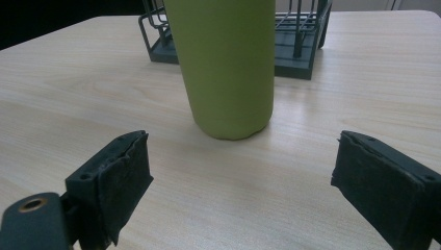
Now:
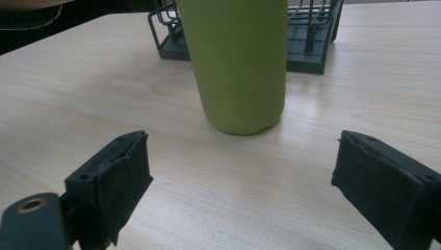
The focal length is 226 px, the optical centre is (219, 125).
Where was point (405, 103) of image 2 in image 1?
[388, 109]
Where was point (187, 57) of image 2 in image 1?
[177, 61]
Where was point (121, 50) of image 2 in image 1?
[110, 53]
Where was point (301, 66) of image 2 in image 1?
[289, 71]
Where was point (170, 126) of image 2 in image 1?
[158, 131]
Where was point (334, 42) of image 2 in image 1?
[322, 48]
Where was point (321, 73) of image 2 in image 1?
[309, 78]
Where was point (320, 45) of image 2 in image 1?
[308, 51]
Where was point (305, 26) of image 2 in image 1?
[293, 32]
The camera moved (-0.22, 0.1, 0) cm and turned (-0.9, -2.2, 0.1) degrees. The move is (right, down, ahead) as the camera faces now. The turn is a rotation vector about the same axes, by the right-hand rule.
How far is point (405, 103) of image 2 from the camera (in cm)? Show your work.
Match in image 1: (388, 109)
Lens distortion: small
With the camera's turn undone = (388, 109) rotated by (0.9, 2.2, -0.1) degrees = (402, 105)
Parallax in x = 402 - 405 = -3 px, too small to triangulate
Depth by eye: about 19.3 cm
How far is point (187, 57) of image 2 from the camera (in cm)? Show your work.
Match in image 1: (177, 61)
Lens distortion: small
With the camera's turn undone = (177, 61) rotated by (0.9, 2.2, -0.1) degrees = (186, 58)
Parallax in x = 186 - 187 = -1 px, too small to triangulate
Depth by eye: about 31.0 cm
